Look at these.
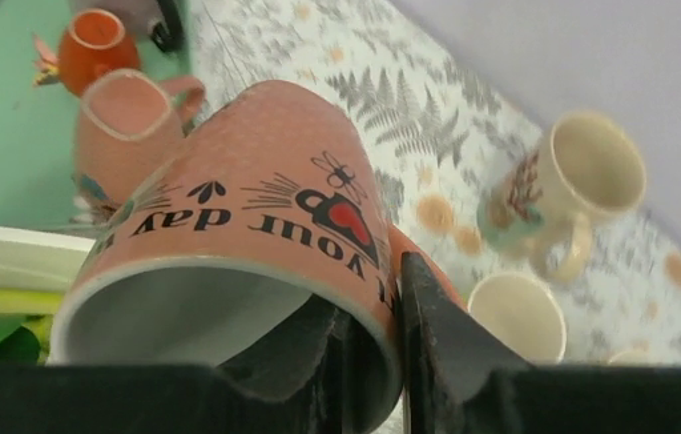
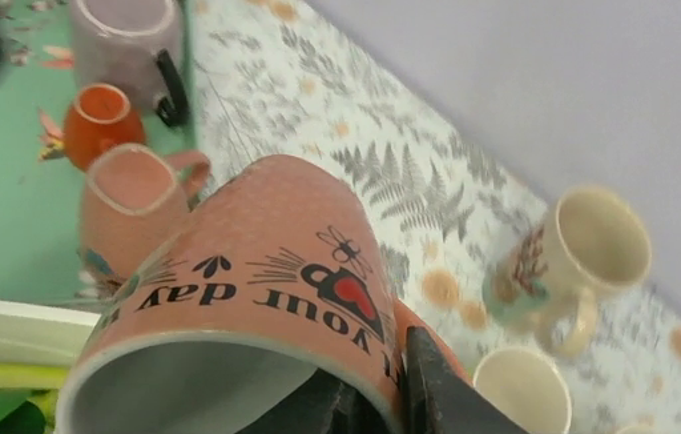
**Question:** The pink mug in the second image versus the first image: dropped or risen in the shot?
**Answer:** Dropped.

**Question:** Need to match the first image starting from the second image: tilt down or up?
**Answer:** Down.

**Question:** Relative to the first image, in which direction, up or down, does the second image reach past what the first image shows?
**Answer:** Up.

